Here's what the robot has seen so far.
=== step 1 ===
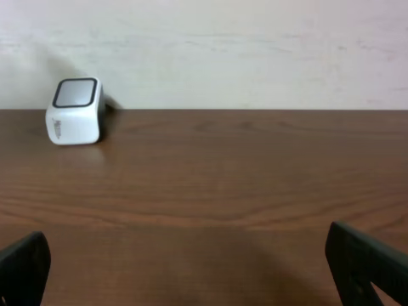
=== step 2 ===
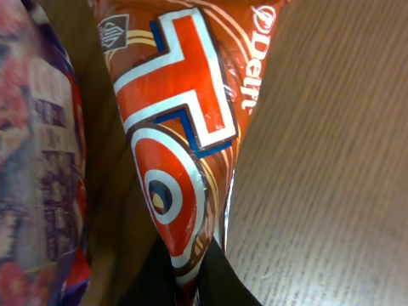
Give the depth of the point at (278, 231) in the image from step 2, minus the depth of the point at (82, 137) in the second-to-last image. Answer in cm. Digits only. -31
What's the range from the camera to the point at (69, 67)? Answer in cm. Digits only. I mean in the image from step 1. 56
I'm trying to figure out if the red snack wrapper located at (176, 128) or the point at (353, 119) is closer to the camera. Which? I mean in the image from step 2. red snack wrapper located at (176, 128)
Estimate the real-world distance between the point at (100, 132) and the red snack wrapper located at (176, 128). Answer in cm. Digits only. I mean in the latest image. 9
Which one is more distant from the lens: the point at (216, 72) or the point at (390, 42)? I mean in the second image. point at (390, 42)
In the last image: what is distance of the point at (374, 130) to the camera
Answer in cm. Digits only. 16
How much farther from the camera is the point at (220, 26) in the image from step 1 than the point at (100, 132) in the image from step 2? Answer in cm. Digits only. 38
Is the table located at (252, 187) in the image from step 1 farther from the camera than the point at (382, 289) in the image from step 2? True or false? true
